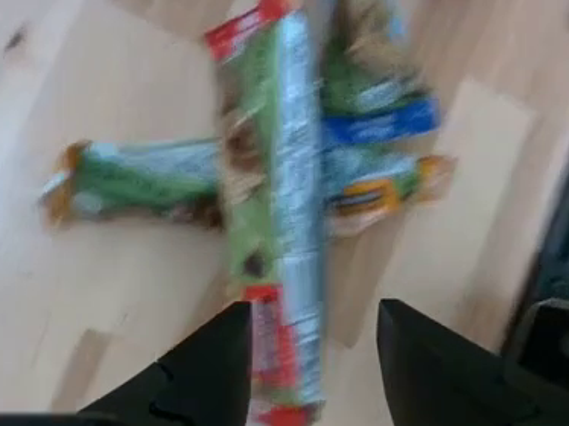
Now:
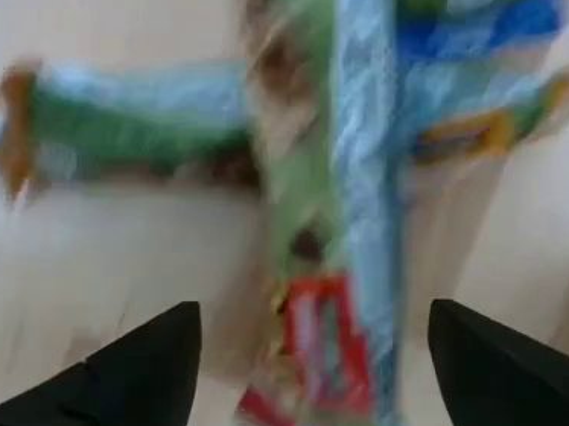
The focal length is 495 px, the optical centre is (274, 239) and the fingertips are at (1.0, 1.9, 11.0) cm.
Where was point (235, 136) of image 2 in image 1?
[210, 191]
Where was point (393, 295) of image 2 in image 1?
[317, 303]
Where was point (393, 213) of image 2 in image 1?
[318, 246]
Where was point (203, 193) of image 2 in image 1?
[184, 229]
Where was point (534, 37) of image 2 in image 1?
[419, 133]
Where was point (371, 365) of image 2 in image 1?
[297, 351]
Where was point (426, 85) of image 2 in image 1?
[345, 161]
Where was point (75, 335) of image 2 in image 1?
[84, 334]
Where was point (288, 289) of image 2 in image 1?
[240, 297]
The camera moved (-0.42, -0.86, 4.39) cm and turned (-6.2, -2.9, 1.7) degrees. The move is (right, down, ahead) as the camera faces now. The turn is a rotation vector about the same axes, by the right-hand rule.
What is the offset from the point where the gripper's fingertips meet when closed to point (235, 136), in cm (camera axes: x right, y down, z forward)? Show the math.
Match in image 1: (210, 191)
Lens distortion: small
Corrected for the turn = (210, 191) rotated by (6.2, 2.9, -1.7) degrees = (232, 138)
Shift in x = 232 − 235 = -3 px, too small to triangulate
Estimated depth ≈ 9.3 cm
Right of the camera = (x − centre x) × depth ÷ focal length = (235 − 274) × 9.3 ÷ 495 = -0.7 cm
Down from the camera = (y − centre y) × depth ÷ focal length = (136 − 239) × 9.3 ÷ 495 = -1.9 cm
Offset = (right, down, depth) − fingertips = (-0.7, -1.9, 9.3) − (1.0, 1.9, 11.0) = (-1.7, -3.8, -1.7) cm
If I closed now, would that point be between the fingertips? no
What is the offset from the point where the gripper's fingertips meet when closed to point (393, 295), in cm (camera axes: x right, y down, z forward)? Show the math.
Match in image 1: (317, 303)
Lens distortion: small
Corrected for the turn = (317, 303) rotated by (6.2, 2.9, -1.7) degrees = (343, 248)
Shift in x = 343 − 393 = -50 px
Pixels from centre = 343 − 274 = 69 px
Depth = (focal length × move right − pixels from centre × move ahead) ÷ shift = (495 × (-0.42) − 69 × 4.39) ÷ (-50) = (-207.9 − 302.91) ÷ (-50) = -510.81 ÷ (-50) = 10.2 cm
Right of the camera = (x − centre x) × depth ÷ focal length = (393 − 274) × 10.2 ÷ 495 = 2.5 cm
Down from the camera = (y − centre y) × depth ÷ focal length = (295 − 239) × 10.2 ÷ 495 = 1.2 cm
Offset = (right, down, depth) − fingertips = (2.5, 1.2, 10.2) − (1.0, 1.9, 11.0) = (1.5, -0.7, -0.8) cm
If I closed now, would that point be between the fingertips? yes
